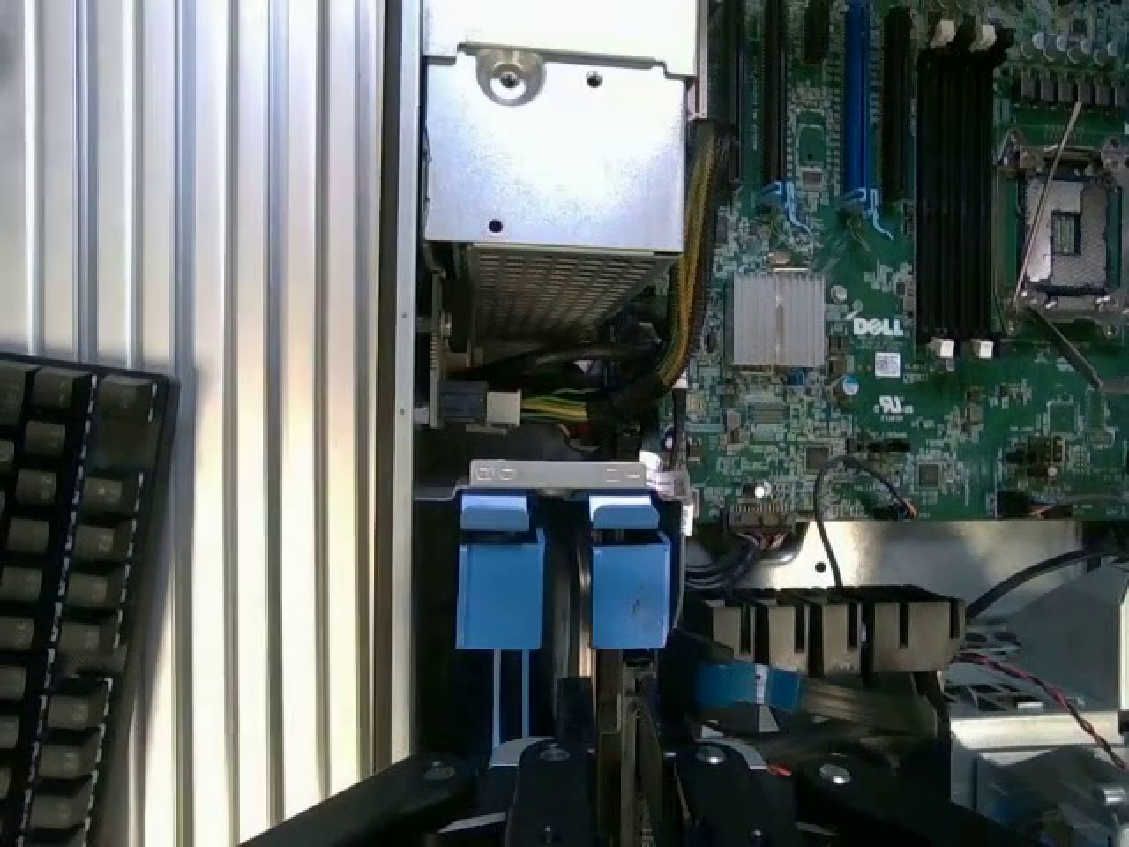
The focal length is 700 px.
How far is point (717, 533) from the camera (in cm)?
31.9
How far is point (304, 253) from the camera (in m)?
0.315
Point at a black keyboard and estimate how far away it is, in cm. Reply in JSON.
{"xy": [71, 602], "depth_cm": 26.8}
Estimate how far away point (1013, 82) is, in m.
0.334
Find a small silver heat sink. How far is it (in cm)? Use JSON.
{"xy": [780, 322], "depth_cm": 31.1}
